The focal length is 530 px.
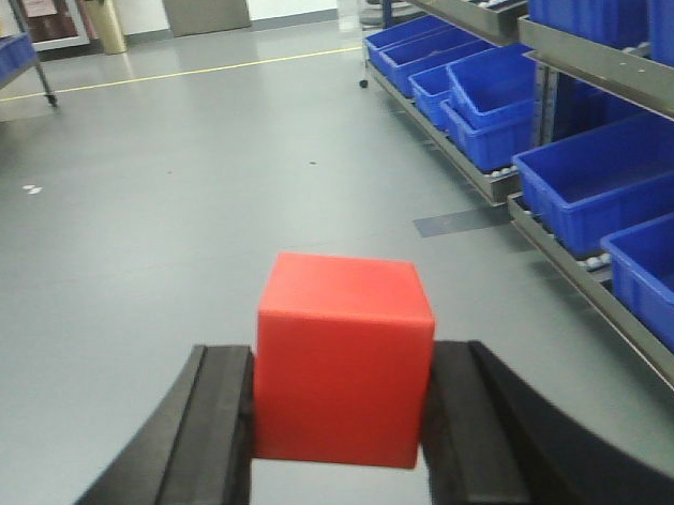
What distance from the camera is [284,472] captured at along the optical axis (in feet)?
4.009

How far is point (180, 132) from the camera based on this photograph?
309.4 cm

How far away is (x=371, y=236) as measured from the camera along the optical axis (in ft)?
6.392

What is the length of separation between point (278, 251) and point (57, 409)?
2.749 feet

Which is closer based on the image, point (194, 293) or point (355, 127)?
point (194, 293)

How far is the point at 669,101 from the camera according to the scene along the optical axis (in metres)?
0.949

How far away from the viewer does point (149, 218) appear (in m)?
2.269

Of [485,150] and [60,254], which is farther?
[60,254]

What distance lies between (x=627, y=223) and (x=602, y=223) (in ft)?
0.221

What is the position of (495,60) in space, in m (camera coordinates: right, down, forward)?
(0.565, -0.689, 1.886)

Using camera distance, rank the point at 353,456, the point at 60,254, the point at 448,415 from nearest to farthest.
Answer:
the point at 448,415 → the point at 353,456 → the point at 60,254

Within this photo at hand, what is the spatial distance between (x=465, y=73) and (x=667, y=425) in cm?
127.3

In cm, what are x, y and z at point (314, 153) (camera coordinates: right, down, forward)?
(-11.4, -49.4, 261.5)

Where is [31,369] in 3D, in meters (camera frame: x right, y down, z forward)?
(-0.906, 0.348, 1.595)

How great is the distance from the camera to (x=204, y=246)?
2.031 meters

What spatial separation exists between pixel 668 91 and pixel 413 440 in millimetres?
1060

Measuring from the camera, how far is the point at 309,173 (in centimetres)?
243.4

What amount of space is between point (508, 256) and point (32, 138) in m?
3.018

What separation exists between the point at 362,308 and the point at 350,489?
1174 millimetres

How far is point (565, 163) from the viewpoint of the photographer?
5.129 feet

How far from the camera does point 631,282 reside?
112.3 centimetres

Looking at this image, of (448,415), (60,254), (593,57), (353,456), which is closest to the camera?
(448,415)

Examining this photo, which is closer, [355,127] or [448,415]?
[448,415]
